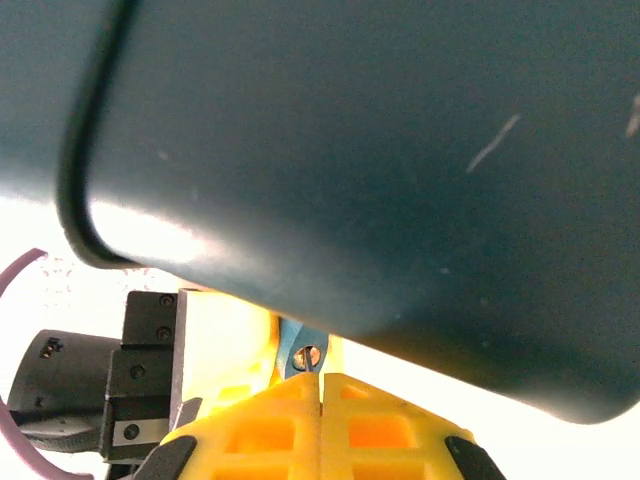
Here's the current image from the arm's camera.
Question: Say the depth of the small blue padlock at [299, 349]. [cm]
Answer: 11.1 cm.

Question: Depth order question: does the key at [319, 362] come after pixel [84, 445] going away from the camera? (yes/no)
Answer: No.

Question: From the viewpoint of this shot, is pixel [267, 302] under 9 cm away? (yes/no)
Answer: Yes.

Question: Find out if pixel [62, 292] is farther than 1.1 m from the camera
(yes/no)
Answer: No.

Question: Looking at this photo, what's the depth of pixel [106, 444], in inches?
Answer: 6.1 in.

